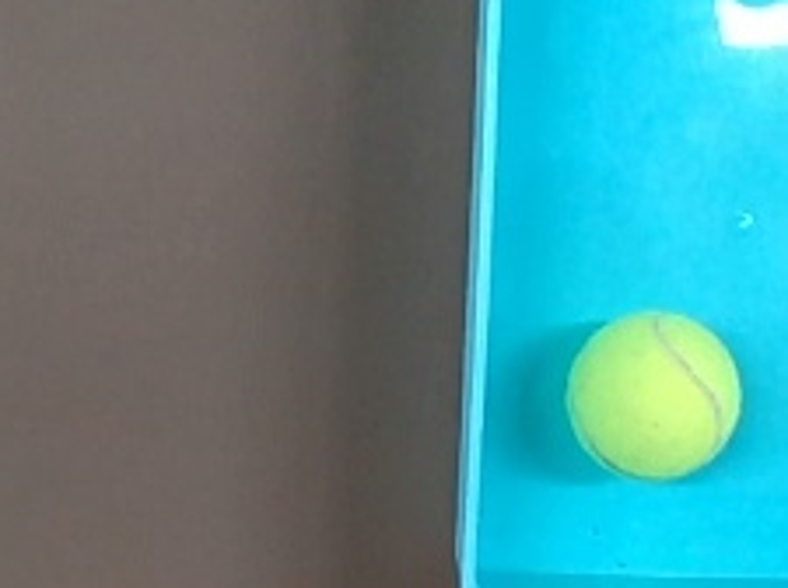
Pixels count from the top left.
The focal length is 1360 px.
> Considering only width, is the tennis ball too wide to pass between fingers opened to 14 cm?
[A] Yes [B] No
[B] No
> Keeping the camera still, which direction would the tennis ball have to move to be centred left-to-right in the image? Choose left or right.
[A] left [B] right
[A] left
